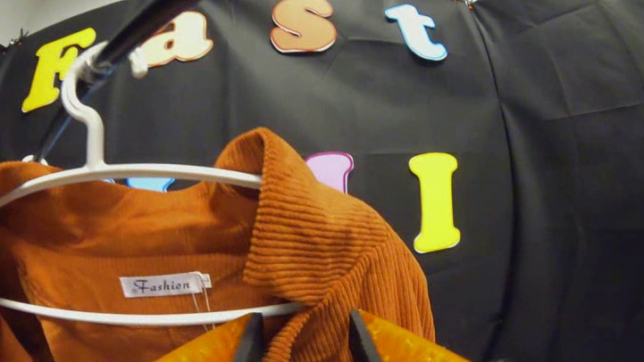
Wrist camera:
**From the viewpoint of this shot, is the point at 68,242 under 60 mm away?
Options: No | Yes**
No

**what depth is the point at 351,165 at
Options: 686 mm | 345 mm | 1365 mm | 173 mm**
686 mm

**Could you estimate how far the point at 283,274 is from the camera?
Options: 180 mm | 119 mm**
119 mm

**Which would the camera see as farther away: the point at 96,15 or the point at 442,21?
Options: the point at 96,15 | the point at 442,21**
the point at 442,21

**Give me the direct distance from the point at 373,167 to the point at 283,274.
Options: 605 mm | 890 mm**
605 mm

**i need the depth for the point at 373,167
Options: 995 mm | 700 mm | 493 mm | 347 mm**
700 mm

